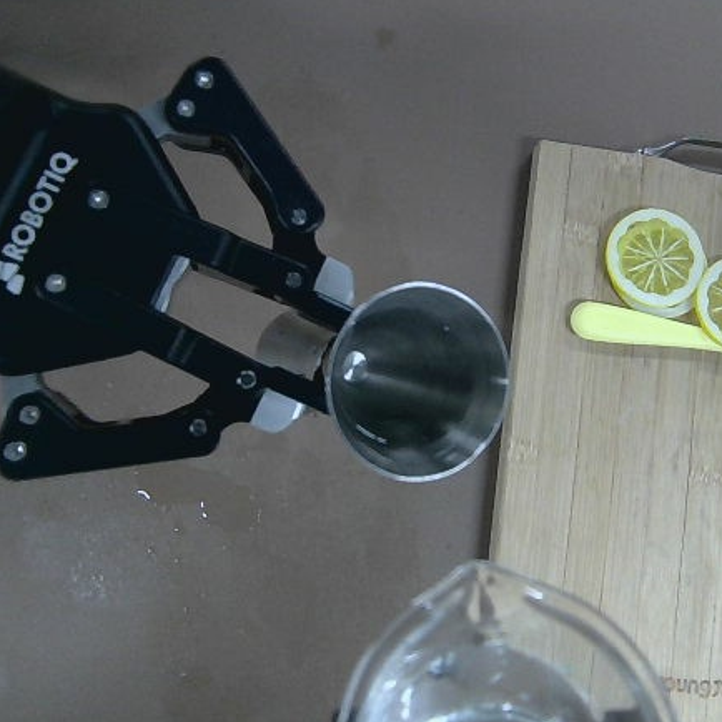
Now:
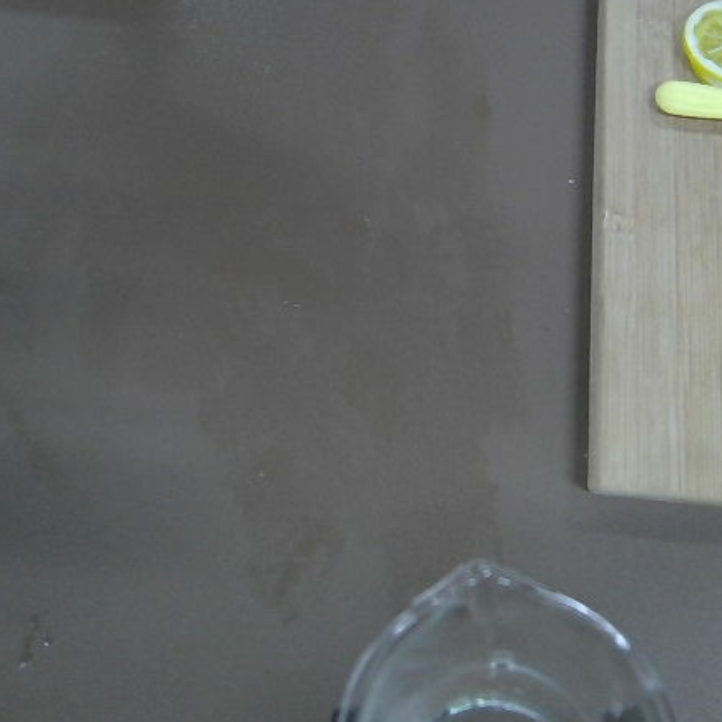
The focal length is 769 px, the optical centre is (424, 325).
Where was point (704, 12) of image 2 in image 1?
[630, 223]
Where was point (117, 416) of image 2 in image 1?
[53, 635]
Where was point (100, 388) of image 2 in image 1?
[37, 609]
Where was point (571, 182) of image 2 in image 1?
hidden
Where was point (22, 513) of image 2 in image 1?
out of view
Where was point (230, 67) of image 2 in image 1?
hidden
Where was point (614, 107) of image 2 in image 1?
[530, 326]
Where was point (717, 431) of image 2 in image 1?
[590, 656]
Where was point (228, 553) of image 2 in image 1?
out of view
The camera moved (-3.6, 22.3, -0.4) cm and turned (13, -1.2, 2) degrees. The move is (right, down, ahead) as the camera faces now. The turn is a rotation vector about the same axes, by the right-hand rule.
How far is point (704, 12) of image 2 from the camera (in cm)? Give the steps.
Match in image 1: (630, 223)
Lens distortion: small
Corrected for the turn = (630, 223) rotated by (-13, 1.2, -2) degrees = (646, 391)
Shift in y = 391 - 12 = 379 px
Pixels from centre = 391 - 325 = 66 px
Depth = (focal length * move down - pixels from centre * move ahead) / shift = (769 * 22.3 - 66 * (-0.4)) / 379 = (17148.7 - (-26.4)) / 379 = 17175.1 / 379 = 45.3 cm
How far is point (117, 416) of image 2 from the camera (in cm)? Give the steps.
Match in image 1: (53, 635)
Lens distortion: small
Corrected for the turn = (53, 635) rotated by (-13, 1.2, -2) degrees = (41, 873)
Shift in y = 873 - 416 = 457 px
Pixels from centre = 873 - 325 = 548 px
Depth = (focal length * move down - pixels from centre * move ahead) / shift = (769 * 22.3 - 548 * (-0.4)) / 457 = (17148.7 - (-219.2)) / 457 = 17367.9 / 457 = 38.0 cm
